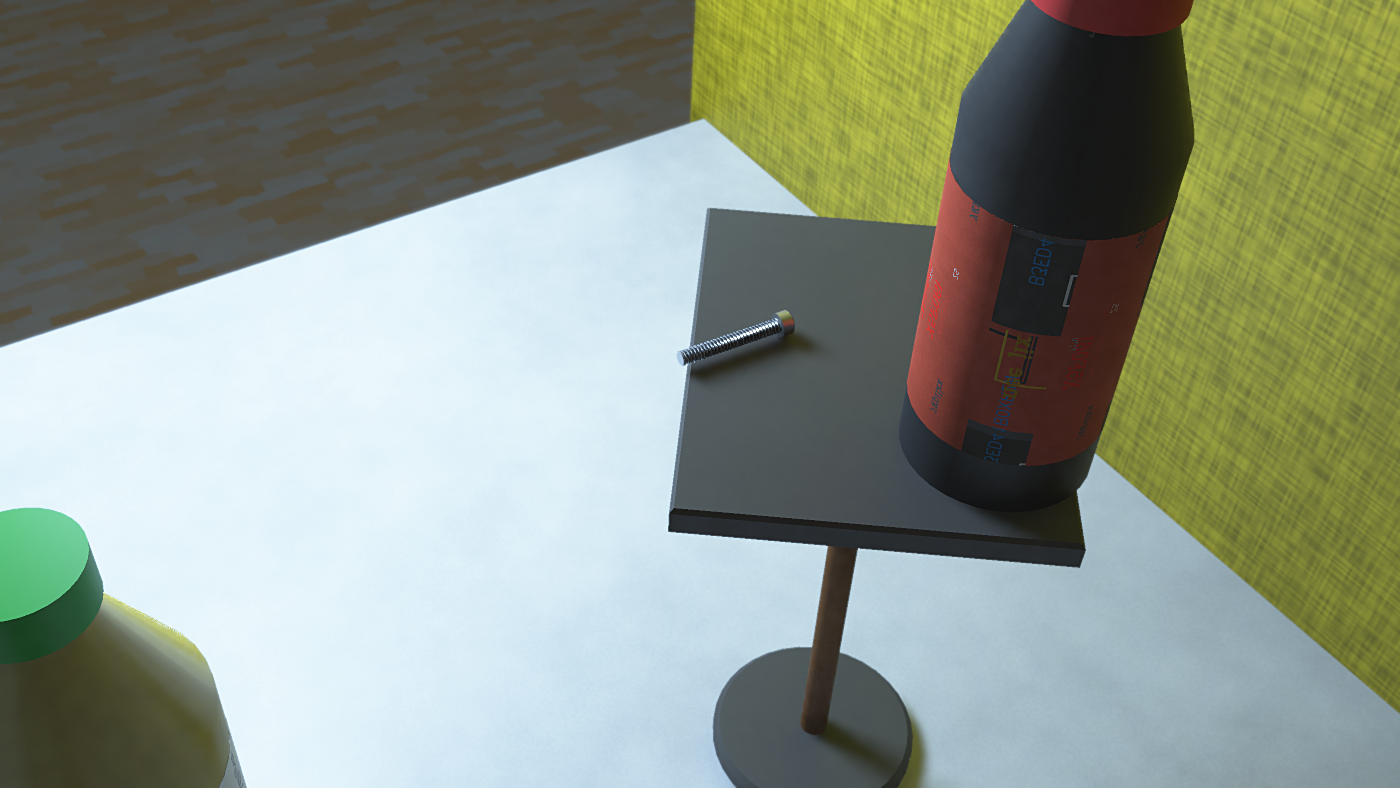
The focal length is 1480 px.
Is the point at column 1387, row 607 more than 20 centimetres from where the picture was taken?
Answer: yep
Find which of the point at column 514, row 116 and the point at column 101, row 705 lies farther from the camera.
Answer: the point at column 514, row 116
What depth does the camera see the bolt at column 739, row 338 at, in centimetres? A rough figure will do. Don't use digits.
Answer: thirty-seven centimetres
